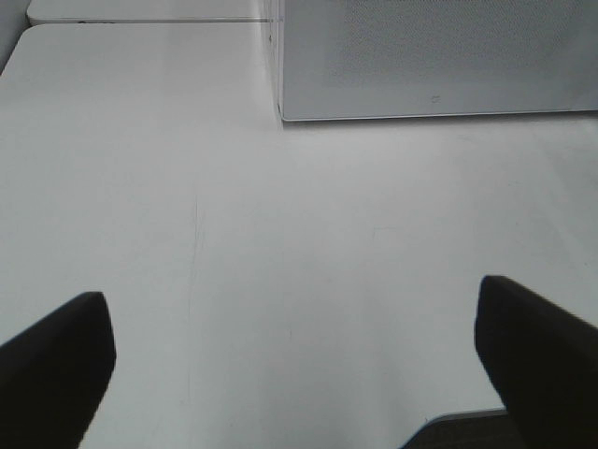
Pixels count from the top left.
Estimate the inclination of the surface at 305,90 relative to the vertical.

0°.

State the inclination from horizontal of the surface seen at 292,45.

90°.

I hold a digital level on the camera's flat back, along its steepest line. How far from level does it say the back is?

38°.

